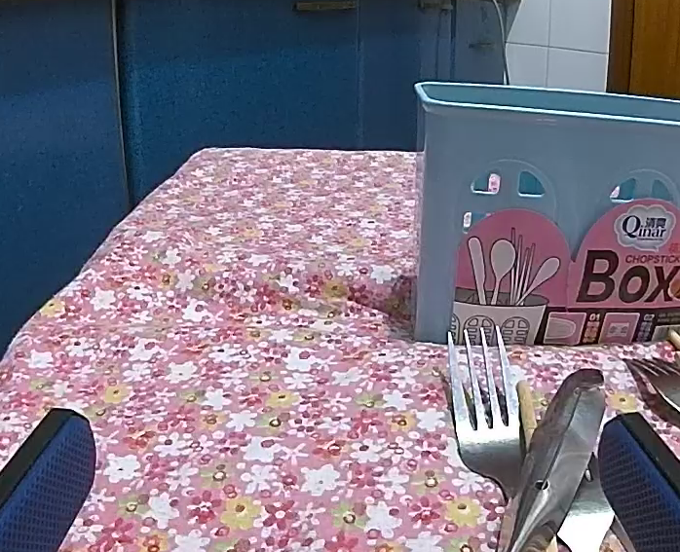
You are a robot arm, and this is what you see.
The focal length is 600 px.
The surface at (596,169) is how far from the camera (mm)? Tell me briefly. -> 231 mm, roughly.
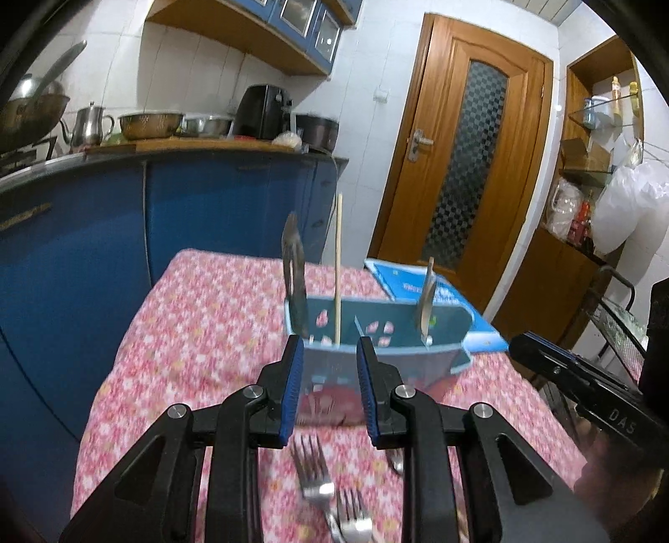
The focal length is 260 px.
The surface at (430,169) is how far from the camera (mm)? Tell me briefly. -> 1221 mm, roughly.
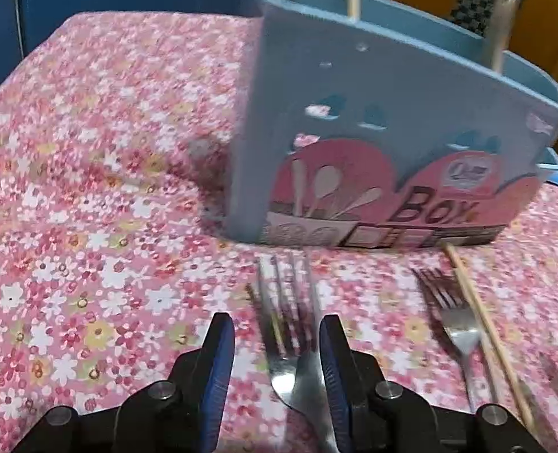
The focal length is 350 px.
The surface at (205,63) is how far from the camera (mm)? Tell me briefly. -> 277 mm, roughly.
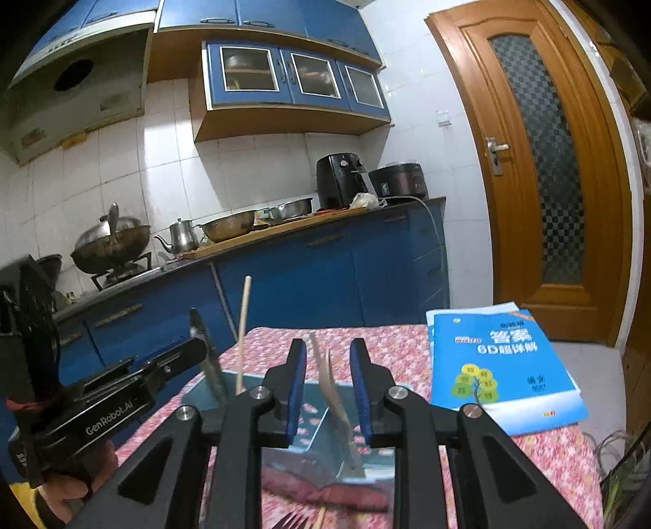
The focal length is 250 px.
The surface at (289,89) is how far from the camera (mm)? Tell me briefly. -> 853 mm, roughly.
